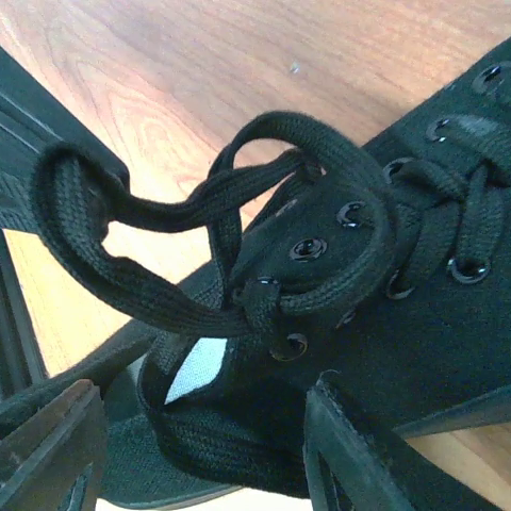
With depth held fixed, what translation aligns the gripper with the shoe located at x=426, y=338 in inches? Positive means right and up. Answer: (2.2, 0.3)
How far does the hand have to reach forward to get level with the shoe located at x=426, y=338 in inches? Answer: 0.5
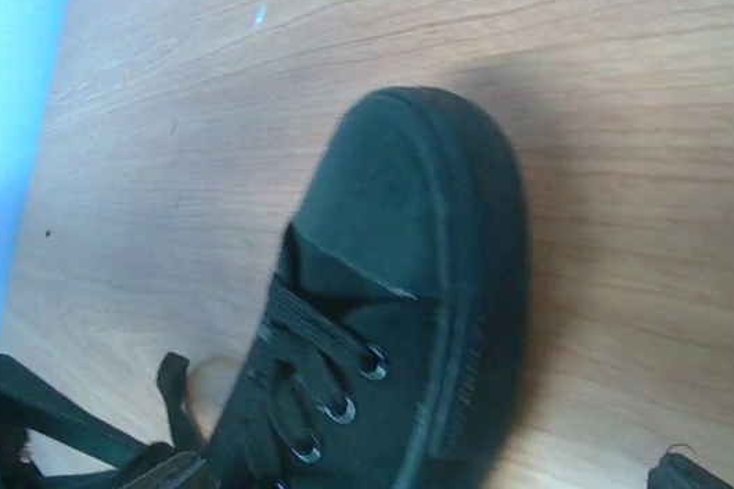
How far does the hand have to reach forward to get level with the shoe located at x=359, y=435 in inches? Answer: 1.6
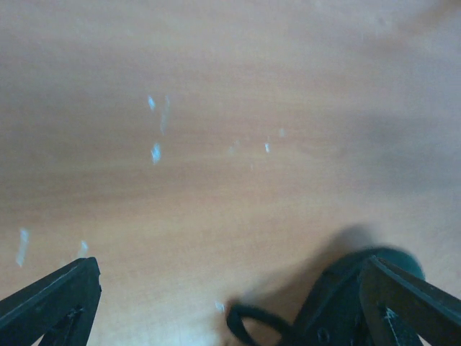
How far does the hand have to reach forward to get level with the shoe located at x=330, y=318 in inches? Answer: 2.7
